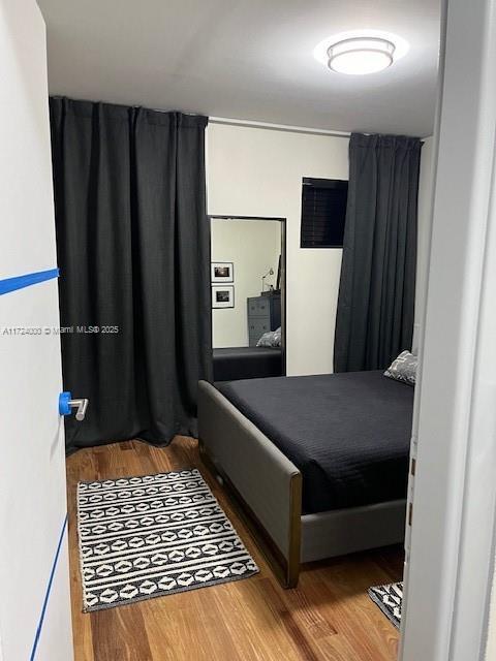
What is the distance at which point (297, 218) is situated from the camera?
4023 millimetres

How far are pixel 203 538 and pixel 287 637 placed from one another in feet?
2.43

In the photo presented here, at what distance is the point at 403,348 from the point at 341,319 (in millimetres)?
708

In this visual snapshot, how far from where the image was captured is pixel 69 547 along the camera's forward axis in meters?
2.35

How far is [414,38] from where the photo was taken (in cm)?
226

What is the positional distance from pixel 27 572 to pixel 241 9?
7.27ft

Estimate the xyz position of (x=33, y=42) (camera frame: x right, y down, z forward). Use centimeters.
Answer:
(-50, -67, 110)

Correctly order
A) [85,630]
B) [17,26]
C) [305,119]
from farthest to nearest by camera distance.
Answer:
1. [305,119]
2. [85,630]
3. [17,26]

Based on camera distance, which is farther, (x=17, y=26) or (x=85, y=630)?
(x=85, y=630)

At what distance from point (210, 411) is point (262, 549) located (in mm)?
1032

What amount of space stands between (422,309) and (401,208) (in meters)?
3.63

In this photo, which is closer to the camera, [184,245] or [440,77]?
[440,77]

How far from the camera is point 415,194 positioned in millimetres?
4230

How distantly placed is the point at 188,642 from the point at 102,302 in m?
2.34

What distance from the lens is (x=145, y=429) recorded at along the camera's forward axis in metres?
3.75

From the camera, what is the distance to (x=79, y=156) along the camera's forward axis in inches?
130

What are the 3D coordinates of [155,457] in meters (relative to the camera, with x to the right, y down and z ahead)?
(-0.68, 0.94, 3.47)

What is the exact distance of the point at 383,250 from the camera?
13.7 ft

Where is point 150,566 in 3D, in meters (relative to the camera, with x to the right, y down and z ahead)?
(-0.47, 1.13, 2.24)

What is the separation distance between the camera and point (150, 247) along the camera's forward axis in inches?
139

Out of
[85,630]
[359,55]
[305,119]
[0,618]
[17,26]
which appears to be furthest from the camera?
[305,119]

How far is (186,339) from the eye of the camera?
3709 mm

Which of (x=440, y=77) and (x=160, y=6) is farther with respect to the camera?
(x=160, y=6)
